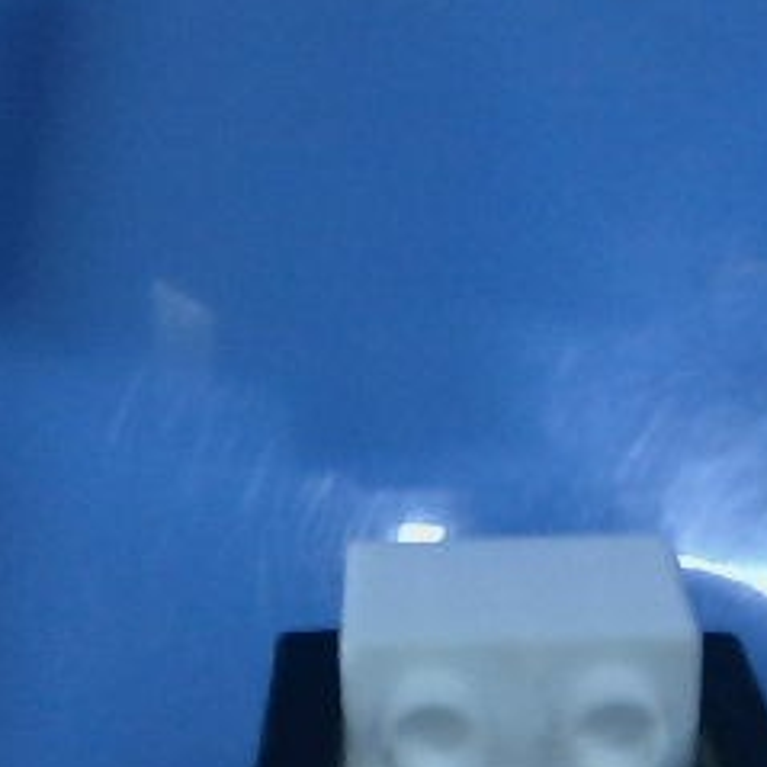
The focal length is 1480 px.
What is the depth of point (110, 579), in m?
0.194
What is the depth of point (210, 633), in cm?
19.5
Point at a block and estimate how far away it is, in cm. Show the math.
Position in the image: (515, 669)
Endpoints: (348, 738), (694, 738)
Size in pixels = 694 - 348 = 346 px
Physical size ~ 3.1 cm
Distance from the camera = focal length * physical size / size in pixels = 1480 * 3.1 / 346 = 13.3 cm
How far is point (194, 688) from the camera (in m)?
0.196
